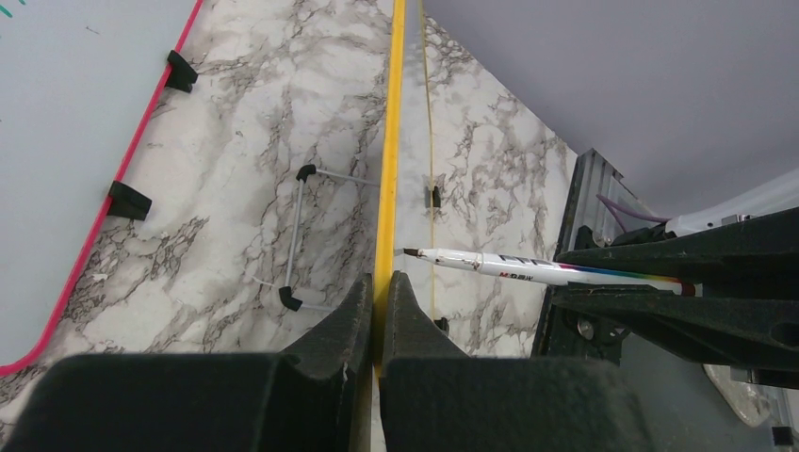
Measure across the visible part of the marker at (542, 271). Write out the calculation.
True size ≈ 13.6 cm
Opposite edges: (405, 253), (700, 293)
Size in pixels = √((700 − 405)² + (293 − 253)²) = 298 px
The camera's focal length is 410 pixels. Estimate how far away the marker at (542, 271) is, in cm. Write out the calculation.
Depth = focal length × true size ÷ size in pixels = 410 × 13.6 ÷ 298 = 18.7 cm
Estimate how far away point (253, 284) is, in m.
0.360
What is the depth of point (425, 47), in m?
0.660
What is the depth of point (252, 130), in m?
0.425
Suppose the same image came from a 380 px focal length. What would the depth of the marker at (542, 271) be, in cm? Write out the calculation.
Depth = focal length × true size ÷ size in pixels = 380 × 13.6 ÷ 298 = 17.3 cm
